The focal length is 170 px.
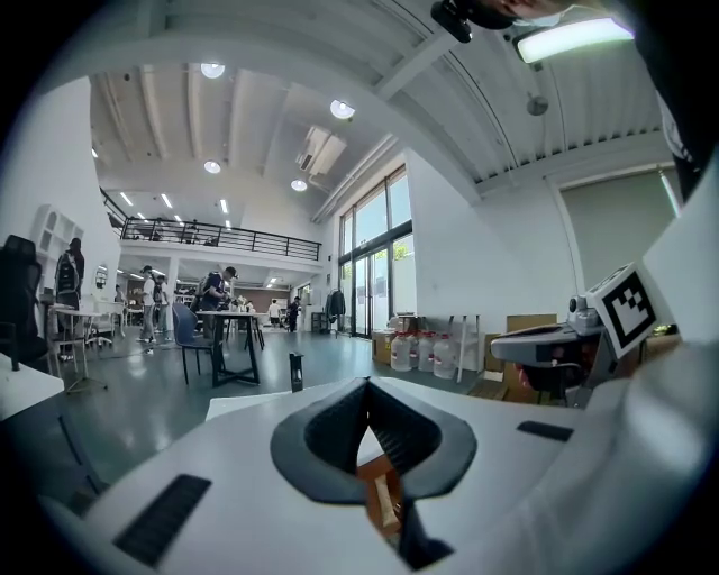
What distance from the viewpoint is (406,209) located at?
360.9 cm

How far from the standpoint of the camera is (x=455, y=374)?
1.801 meters

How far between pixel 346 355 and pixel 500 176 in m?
3.692

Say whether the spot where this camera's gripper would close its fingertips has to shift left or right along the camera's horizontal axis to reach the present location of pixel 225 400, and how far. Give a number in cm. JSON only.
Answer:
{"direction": "left", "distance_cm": 48.1}

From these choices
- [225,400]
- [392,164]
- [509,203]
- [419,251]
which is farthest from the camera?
[392,164]

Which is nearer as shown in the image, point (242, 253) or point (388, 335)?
point (388, 335)

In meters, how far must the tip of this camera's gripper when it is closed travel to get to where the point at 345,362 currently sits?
2.641

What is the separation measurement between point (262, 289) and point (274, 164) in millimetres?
5061

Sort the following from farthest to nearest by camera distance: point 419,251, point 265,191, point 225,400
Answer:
point 265,191 > point 419,251 > point 225,400

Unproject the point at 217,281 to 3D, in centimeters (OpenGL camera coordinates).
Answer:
(-250.4, 17.6, -241.0)

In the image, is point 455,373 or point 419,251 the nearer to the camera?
point 455,373

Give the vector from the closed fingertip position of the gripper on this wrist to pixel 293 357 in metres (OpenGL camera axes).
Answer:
(-0.238, -0.170, -0.416)

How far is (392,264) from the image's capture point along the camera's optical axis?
386.2cm

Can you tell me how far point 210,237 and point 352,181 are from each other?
16.892 feet

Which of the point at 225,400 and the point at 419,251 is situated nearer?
the point at 225,400

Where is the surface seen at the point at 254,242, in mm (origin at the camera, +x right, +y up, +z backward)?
(-3808, 1754, -5288)

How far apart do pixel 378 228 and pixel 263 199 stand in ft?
15.615

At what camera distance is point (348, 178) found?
4.362 m

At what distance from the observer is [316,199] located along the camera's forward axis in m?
6.311

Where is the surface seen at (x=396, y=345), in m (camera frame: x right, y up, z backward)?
(0.458, -0.732, -2.212)

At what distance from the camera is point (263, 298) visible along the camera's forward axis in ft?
22.702

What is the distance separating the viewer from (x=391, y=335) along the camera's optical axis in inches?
93.49

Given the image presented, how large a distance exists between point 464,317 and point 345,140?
16.093ft

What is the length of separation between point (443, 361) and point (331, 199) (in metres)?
5.653

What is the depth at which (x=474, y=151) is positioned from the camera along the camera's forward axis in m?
1.466

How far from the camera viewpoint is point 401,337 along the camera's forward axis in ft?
7.352

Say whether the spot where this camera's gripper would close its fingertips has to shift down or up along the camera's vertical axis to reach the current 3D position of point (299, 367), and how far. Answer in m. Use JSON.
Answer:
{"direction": "down", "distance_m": 0.209}
